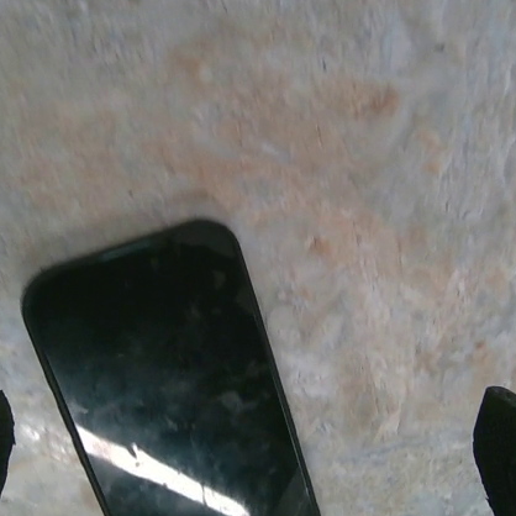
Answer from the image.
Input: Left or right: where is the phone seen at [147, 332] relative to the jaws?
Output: left
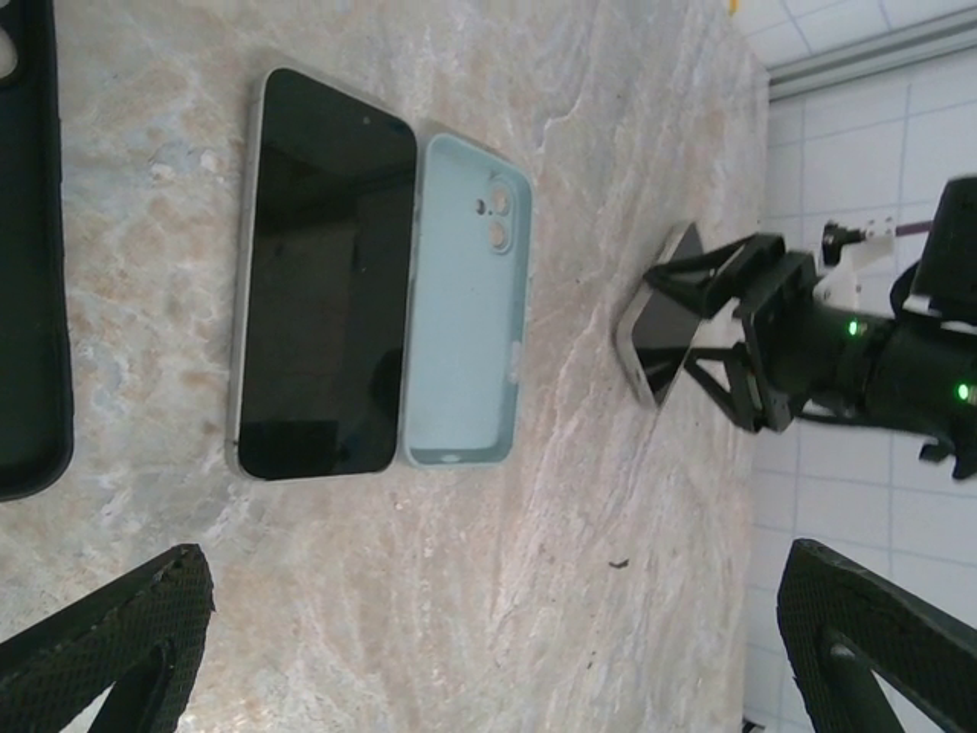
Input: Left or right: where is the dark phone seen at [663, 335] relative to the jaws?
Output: right
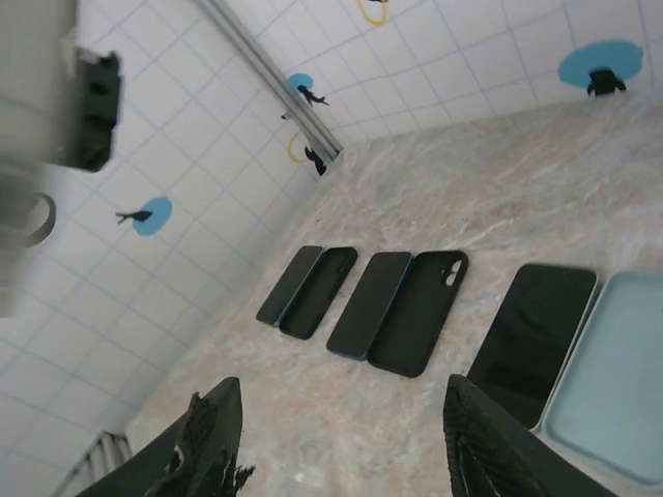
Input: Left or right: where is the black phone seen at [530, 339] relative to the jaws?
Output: right
